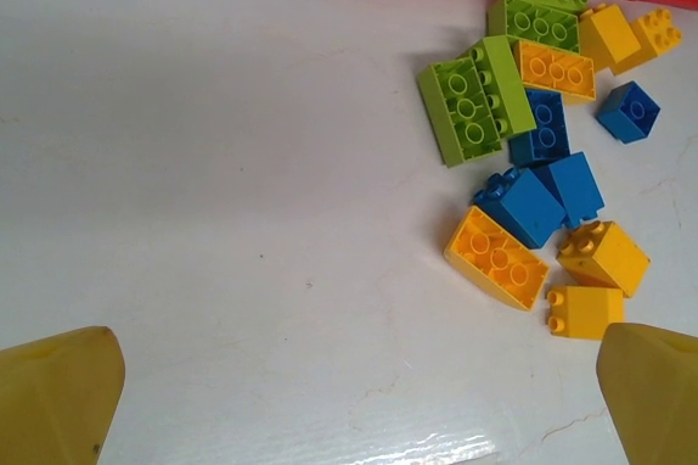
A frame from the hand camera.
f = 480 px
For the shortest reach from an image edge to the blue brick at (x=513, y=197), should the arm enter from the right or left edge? right
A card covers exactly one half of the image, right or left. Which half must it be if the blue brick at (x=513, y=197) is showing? left
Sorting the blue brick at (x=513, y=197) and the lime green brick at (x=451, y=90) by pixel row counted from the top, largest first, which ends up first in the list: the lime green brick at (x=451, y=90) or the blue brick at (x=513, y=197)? the blue brick
